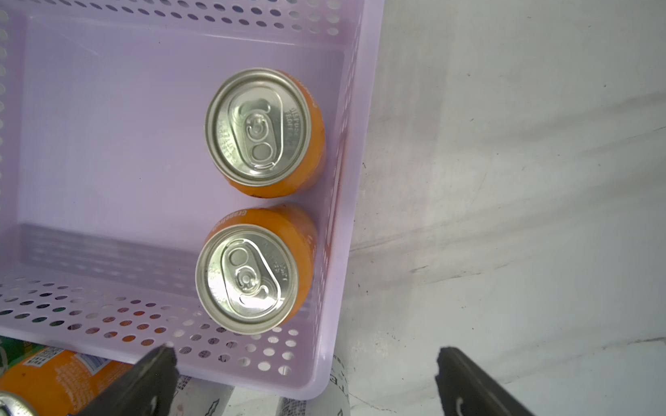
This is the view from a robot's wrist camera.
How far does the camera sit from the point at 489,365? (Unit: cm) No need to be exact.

26 cm

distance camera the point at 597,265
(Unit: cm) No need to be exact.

26 cm

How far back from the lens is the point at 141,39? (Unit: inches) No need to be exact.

9 in

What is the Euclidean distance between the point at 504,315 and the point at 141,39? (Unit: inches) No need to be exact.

16 in

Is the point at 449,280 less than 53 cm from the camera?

yes

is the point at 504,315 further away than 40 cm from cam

no

